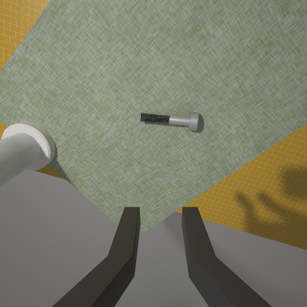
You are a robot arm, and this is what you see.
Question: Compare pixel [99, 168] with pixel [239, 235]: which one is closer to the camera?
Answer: pixel [99, 168]

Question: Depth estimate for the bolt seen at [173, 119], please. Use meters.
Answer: roughly 0.332 metres

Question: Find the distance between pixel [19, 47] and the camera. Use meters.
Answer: roughly 0.330 metres

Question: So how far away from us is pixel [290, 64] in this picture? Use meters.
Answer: roughly 0.312 metres

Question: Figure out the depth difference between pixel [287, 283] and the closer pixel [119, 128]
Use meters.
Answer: roughly 1.293 metres

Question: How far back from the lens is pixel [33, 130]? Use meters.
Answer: roughly 0.360 metres

